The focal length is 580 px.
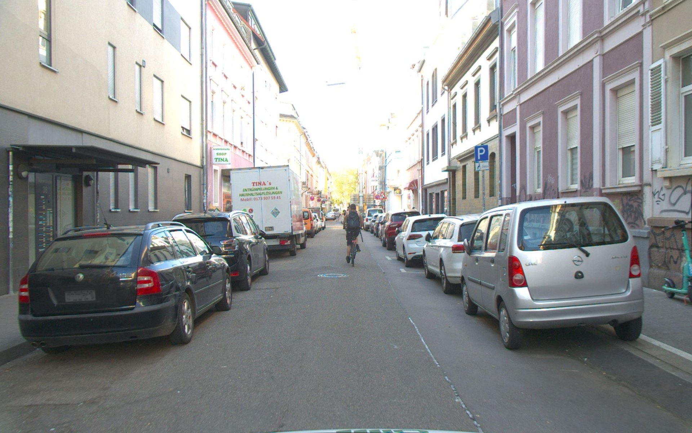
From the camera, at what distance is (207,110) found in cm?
2596

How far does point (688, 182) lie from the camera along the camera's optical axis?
9.65 m

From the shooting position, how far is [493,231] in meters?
7.71

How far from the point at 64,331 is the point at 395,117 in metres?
70.3

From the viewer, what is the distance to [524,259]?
6507mm

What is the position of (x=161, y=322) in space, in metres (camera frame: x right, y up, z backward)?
(-2.06, -1.13, -6.31)

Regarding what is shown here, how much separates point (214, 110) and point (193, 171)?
5517mm

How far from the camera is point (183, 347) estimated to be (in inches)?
269

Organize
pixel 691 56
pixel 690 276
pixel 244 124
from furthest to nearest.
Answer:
1. pixel 244 124
2. pixel 691 56
3. pixel 690 276

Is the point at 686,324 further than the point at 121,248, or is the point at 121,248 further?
the point at 686,324

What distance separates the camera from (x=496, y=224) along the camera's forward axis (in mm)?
7225

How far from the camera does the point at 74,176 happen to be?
1354cm

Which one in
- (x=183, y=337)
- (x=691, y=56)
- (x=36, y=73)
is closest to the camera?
(x=183, y=337)

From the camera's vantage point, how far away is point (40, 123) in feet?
38.9

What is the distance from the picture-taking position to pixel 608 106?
12.6 m

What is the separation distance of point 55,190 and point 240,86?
22665mm

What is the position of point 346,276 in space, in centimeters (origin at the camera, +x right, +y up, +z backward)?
(-11, -143, -1363)

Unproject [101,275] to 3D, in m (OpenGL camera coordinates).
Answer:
(-2.67, -0.63, -6.20)

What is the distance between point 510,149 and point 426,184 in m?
19.6

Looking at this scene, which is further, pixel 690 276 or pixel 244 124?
pixel 244 124

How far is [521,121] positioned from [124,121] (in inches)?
475

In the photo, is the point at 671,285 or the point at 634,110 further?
the point at 634,110

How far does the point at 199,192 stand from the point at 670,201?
18758mm
